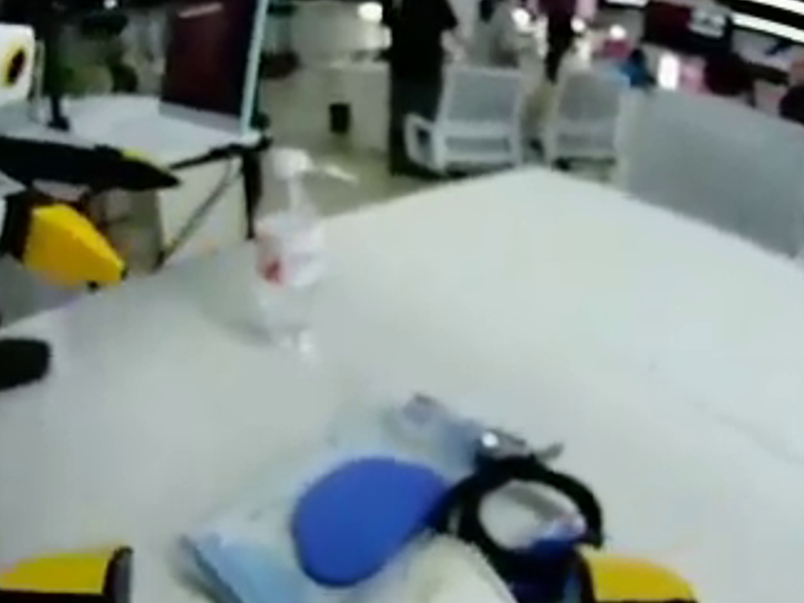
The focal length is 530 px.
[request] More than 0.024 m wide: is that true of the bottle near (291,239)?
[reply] yep
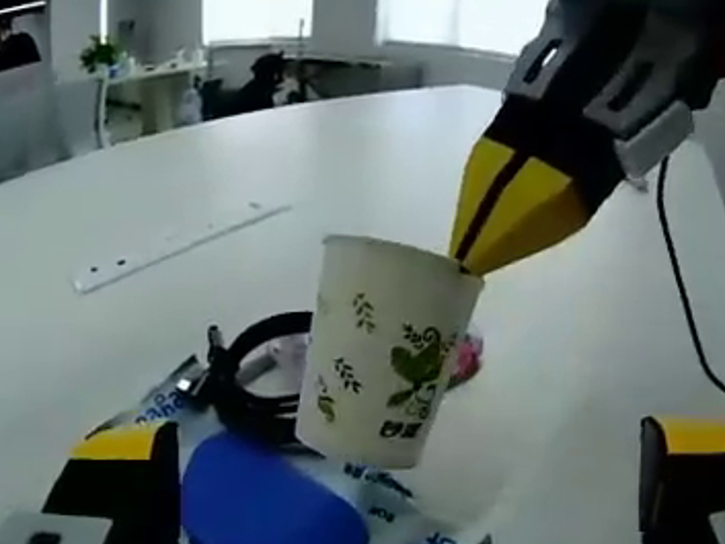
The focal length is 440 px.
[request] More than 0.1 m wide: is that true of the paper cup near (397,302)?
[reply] nope
